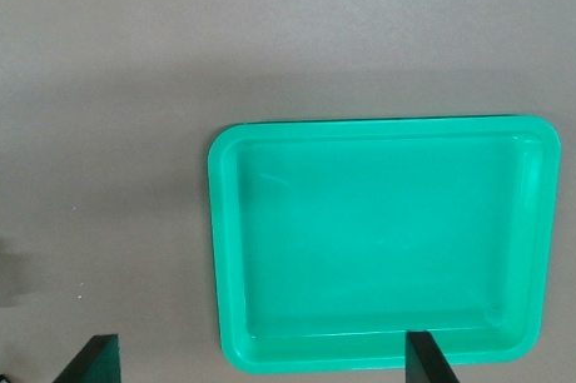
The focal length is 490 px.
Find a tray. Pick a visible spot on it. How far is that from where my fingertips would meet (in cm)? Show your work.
Where the fingertips would meet: pixel (262, 341), depth ≈ 16.4 cm
Tray: pixel (362, 232), depth ≈ 49.6 cm
Forward = object depth - fingertip depth = 49.6 - 16.4 = 33.2 cm
Right of the fingertips ≈ 8.0 cm
Down from the fingertips ≈ 0.9 cm
Distance = √(forward² + right² + down²) = √(33.2² + 8.0² + 0.9²) = 34.2 cm
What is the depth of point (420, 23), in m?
0.45
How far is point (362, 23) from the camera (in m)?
0.44
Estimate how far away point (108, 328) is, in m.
0.51
